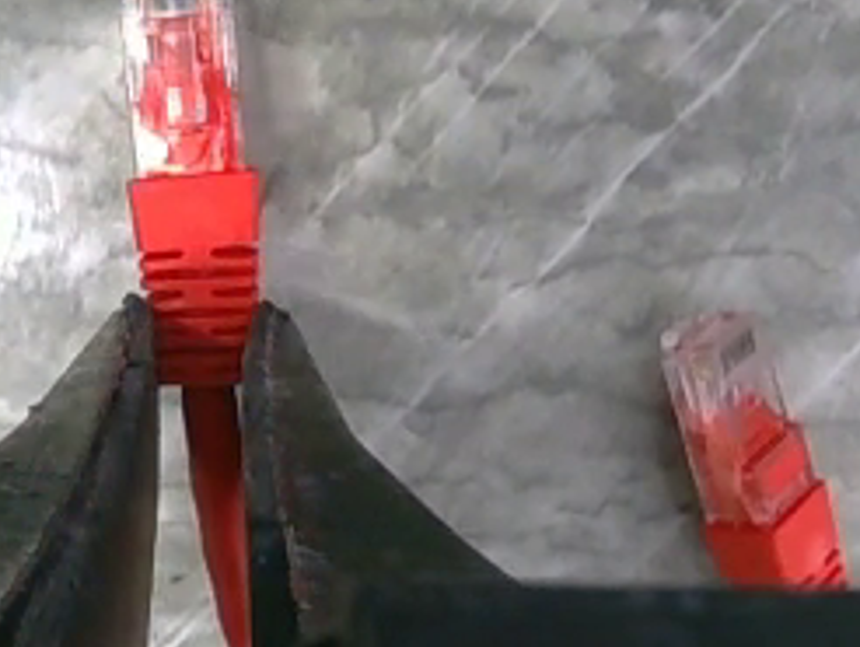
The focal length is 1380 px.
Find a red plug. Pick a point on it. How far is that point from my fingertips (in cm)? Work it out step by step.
Where the fingertips would meet: at (201, 349), depth ≈ 14.9 cm
Red plug: at (770, 519), depth ≈ 15.1 cm
Ahead = object depth - fingertip depth = 15.1 - 14.9 = 0.2 cm
Right of the fingertips ≈ 6.3 cm
Down from the fingertips ≈ 1.9 cm
Distance = sqrt(ahead^2 + right^2 + down^2) = sqrt(0.2^2 + 6.3^2 + 1.9^2) = 6.6 cm
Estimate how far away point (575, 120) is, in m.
0.15
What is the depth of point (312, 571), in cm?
8.0
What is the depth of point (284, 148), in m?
0.16
